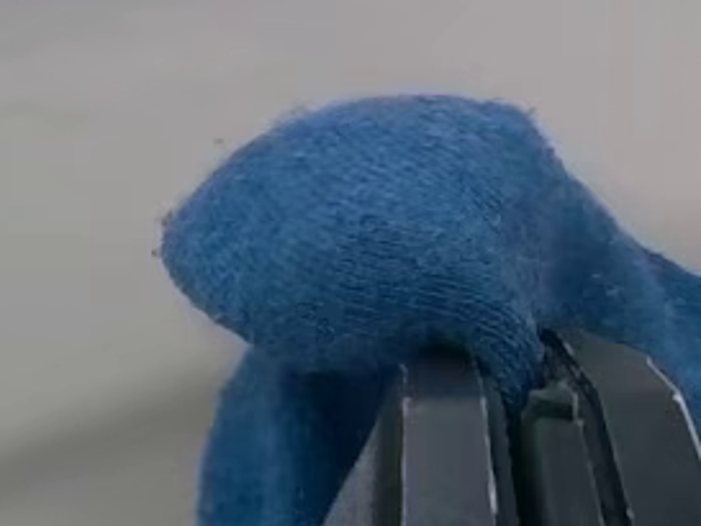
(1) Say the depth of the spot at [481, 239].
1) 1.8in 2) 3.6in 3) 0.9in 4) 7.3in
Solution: 2
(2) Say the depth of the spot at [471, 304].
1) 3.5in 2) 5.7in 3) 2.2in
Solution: 1
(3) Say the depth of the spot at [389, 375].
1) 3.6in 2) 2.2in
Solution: 1
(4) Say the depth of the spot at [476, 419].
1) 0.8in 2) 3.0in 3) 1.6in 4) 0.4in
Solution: 2
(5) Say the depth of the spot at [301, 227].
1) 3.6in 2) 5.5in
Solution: 1
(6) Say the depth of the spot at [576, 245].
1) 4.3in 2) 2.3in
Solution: 1
